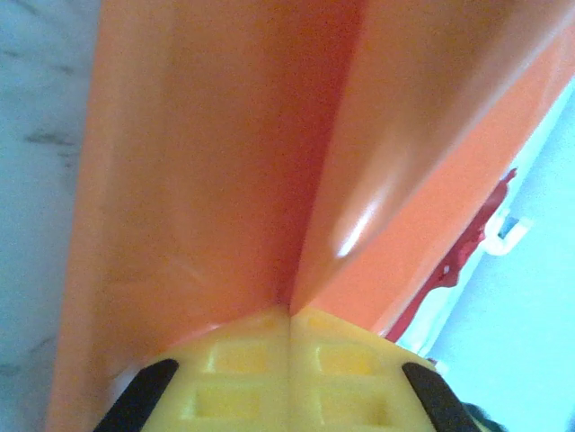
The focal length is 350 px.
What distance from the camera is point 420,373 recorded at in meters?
0.061

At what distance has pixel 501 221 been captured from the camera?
1.672 feet

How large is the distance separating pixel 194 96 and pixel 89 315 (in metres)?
0.045

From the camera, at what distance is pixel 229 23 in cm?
6.1

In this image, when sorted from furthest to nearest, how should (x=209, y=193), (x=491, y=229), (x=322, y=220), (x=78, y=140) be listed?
(x=491, y=229), (x=322, y=220), (x=209, y=193), (x=78, y=140)

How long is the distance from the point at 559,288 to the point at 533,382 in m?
0.158

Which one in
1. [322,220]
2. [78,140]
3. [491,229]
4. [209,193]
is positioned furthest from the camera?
[491,229]

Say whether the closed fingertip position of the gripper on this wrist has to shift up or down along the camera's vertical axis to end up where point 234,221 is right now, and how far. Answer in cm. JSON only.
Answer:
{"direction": "up", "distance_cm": 2.8}

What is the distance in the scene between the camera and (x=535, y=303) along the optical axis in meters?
0.568

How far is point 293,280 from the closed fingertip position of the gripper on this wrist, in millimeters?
13

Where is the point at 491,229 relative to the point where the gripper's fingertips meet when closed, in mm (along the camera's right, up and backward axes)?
(301, 7, -418)

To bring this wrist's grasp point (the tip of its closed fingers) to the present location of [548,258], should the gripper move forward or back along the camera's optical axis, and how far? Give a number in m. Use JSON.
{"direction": "forward", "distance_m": 0.470}

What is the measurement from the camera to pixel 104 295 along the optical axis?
2.60 inches

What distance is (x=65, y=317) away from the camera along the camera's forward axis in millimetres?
63

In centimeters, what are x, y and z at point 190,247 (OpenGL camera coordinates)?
(-2.0, -0.7, -7.5)

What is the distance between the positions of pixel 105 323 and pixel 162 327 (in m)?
0.013

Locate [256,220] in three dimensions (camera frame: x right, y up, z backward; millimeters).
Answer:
(-7, -1, -84)

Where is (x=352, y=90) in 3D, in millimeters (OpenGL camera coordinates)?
(16, 30, -86)

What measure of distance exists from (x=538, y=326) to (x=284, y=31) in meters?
0.677

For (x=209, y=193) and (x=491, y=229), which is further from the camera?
(x=491, y=229)

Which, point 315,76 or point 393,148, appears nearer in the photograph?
point 315,76

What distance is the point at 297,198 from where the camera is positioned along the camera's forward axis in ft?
0.294

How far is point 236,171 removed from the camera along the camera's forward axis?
0.075 metres

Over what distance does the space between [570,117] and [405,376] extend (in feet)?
2.304

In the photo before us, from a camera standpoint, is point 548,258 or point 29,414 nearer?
point 29,414

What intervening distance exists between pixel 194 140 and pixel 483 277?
2.183 feet

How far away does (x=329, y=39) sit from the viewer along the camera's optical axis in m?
0.076
